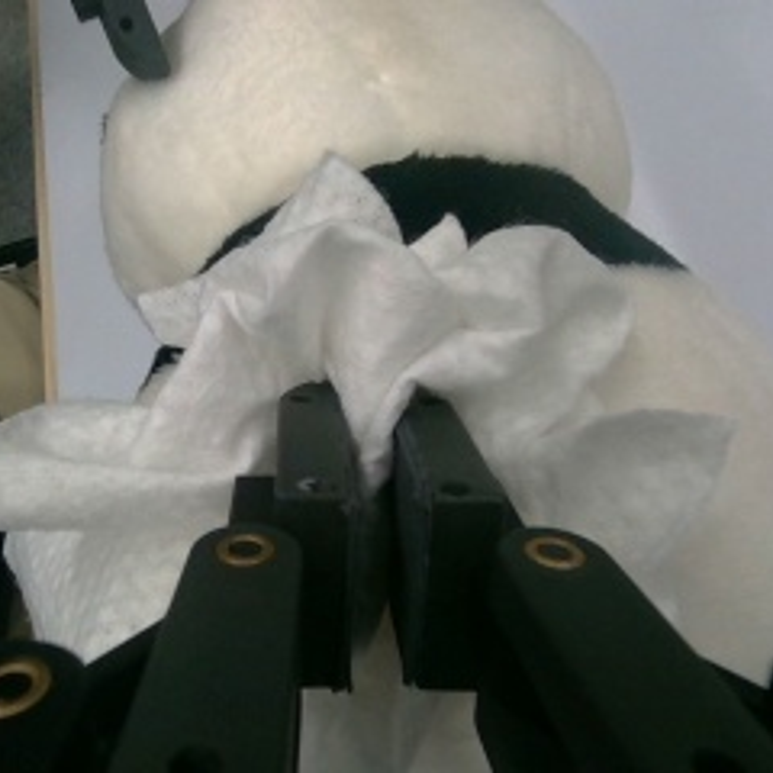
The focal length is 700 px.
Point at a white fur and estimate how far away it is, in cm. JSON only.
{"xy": [378, 82], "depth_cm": 14.7}
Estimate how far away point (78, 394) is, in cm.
25.7
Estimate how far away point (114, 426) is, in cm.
10.8
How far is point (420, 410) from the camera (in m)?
0.096
